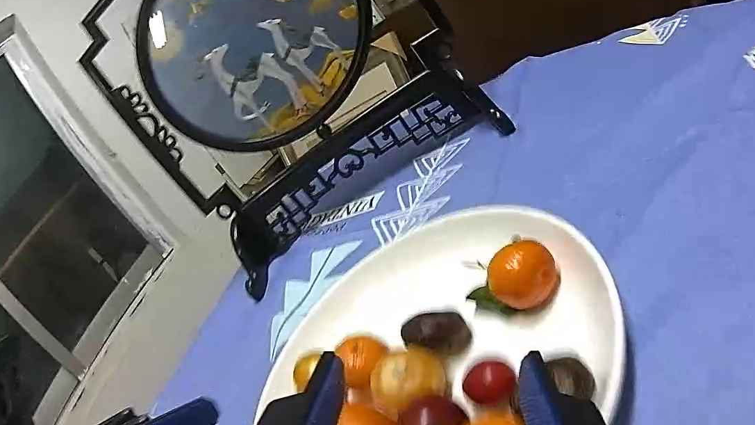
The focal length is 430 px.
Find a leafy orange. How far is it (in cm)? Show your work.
Location: (523, 275)
Edges: (486, 275), (560, 275)
Size in pixels = 560 − 486 = 74 px
True size ≈ 4.4 cm
Distance from the camera = focal length × true size / size in pixels = 430 × 4.4 / 74 = 25.6 cm
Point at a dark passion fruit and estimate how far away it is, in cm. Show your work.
Location: (435, 331)
Edges: (407, 321), (471, 342)
Size in pixels = √((471 − 407)² + (342 − 321)²) = 67 px
True size ≈ 4.2 cm
Distance from the camera = focal length × true size / size in pixels = 430 × 4.2 / 67 = 27.0 cm
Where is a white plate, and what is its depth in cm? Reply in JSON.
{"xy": [598, 295], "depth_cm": 20.8}
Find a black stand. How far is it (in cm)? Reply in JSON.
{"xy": [254, 30], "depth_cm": 43.1}
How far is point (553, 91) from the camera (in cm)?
48.6
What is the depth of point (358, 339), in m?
0.270
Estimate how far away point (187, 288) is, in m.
1.294
